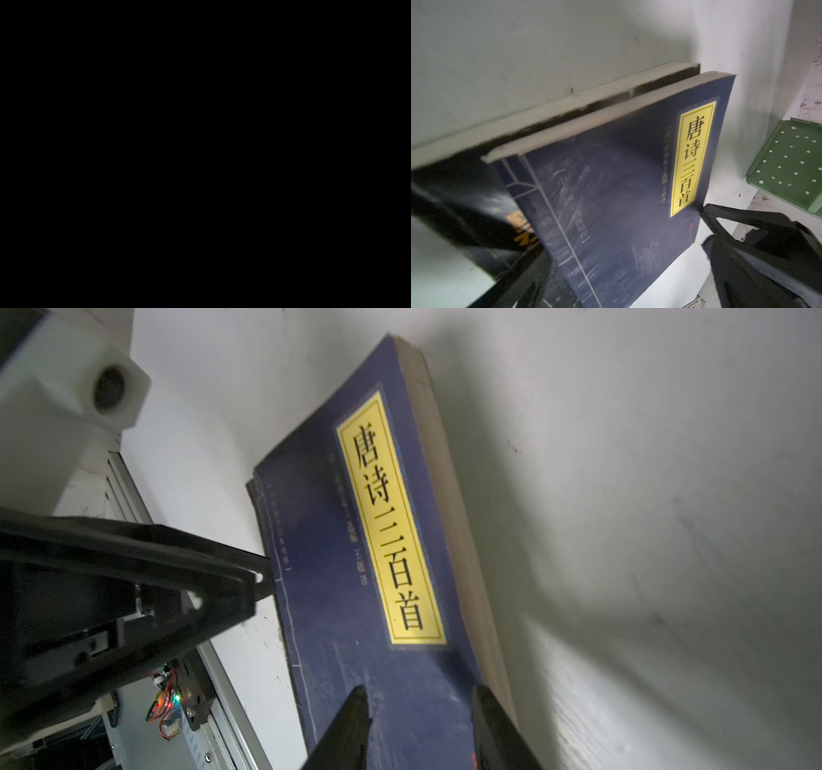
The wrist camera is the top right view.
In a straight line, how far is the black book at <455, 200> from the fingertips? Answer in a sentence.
The straight-line distance between the gripper tips and the black book at <455, 200> is 8.1 centimeters.
